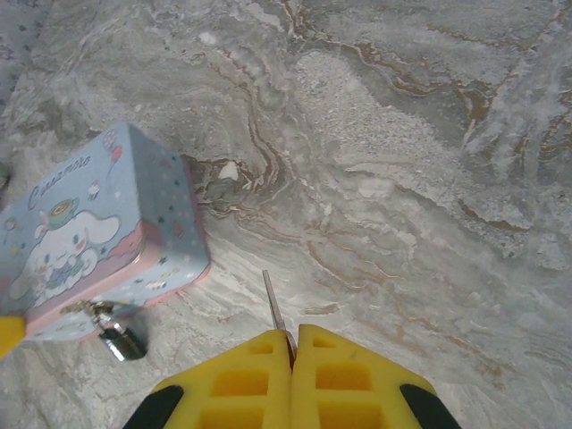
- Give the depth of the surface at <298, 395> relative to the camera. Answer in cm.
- 6.0 centimeters
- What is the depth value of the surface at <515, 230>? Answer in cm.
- 19.9 centimeters
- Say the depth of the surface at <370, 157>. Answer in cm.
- 25.4 centimeters
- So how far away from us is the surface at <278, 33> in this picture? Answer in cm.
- 33.8 centimeters
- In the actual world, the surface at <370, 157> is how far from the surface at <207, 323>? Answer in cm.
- 17.8 centimeters
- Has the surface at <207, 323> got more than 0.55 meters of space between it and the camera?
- no
